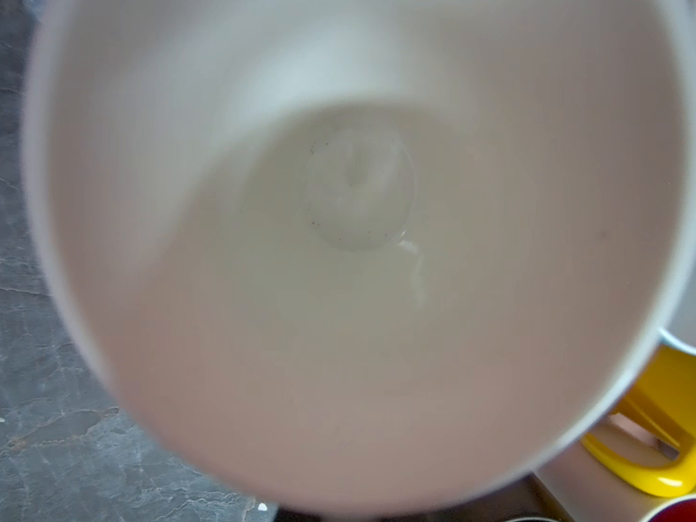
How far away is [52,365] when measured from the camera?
0.738 feet

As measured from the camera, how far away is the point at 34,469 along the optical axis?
229 mm

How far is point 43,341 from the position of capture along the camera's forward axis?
0.734 ft

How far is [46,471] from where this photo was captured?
0.23 meters

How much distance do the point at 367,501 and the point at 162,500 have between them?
26.2cm

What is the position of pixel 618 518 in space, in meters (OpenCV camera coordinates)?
(0.140, 0.124, 0.168)

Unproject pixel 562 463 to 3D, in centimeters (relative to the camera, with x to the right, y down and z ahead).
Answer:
(13.8, 12.2, 20.9)

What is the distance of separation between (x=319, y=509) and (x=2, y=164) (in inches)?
11.69

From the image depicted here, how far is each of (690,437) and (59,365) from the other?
1.245ft

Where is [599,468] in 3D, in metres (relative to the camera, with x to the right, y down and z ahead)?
(0.147, 0.113, 0.189)

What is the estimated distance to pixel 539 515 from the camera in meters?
0.14

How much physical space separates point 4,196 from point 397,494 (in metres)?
0.30

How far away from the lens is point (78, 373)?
0.23 meters

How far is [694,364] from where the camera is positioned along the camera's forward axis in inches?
6.37

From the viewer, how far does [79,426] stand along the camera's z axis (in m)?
0.23

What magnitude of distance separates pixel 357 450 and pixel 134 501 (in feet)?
0.89

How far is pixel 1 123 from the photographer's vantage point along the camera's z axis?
0.698ft
